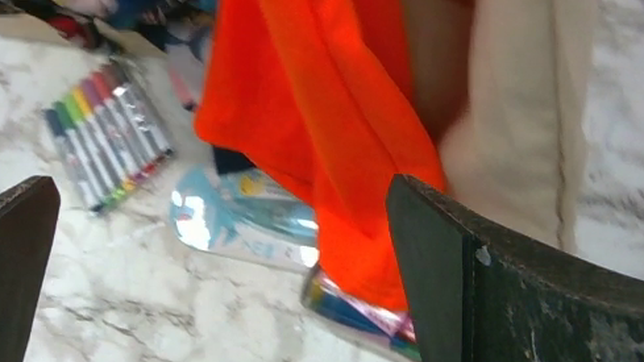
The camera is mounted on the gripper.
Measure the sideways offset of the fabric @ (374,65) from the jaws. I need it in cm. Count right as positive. 6.2
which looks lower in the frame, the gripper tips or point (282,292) point (282,292)
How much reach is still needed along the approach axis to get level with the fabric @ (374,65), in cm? 9.5
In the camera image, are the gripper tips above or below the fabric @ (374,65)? below
